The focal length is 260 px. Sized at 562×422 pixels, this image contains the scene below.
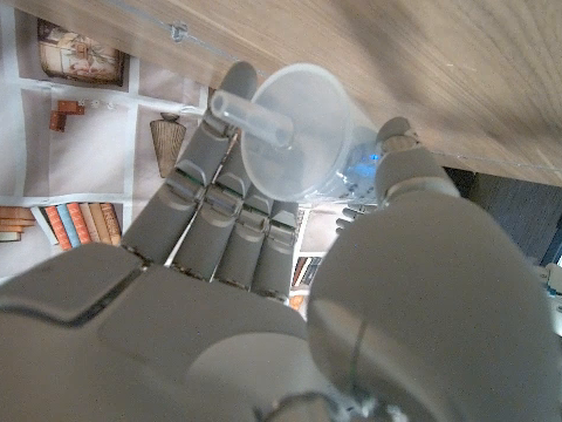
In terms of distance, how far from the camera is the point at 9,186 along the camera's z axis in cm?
45.9

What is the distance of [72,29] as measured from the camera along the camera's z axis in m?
0.437

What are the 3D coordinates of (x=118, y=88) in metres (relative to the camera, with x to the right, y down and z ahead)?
(-0.327, -0.227, 0.506)

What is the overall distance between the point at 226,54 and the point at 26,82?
1.274 feet

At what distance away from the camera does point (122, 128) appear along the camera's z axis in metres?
0.529

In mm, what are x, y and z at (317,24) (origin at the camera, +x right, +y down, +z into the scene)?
(30, -143, 225)

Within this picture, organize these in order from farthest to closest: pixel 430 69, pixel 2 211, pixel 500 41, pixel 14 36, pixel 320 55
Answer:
pixel 2 211 > pixel 14 36 > pixel 320 55 > pixel 430 69 > pixel 500 41

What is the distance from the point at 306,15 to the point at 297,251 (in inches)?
28.03

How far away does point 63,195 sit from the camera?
0.502 metres

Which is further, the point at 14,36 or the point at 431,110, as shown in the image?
the point at 14,36

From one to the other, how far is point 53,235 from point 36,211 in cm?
5.6

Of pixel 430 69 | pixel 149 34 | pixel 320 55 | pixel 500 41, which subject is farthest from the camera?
pixel 149 34

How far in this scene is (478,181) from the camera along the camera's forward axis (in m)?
1.483

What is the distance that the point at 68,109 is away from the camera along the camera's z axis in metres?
0.475

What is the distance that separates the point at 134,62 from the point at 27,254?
0.426 m

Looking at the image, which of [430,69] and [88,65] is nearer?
[430,69]

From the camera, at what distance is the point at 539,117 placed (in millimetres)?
302

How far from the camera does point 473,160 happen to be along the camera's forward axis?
63.6cm

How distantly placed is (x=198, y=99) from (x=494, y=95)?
1.750 feet

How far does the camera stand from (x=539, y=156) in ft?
1.490

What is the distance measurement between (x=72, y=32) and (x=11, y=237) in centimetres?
37.8

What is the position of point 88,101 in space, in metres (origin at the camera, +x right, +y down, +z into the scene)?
(-0.377, -0.197, 0.487)

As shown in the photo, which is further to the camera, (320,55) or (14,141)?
(14,141)
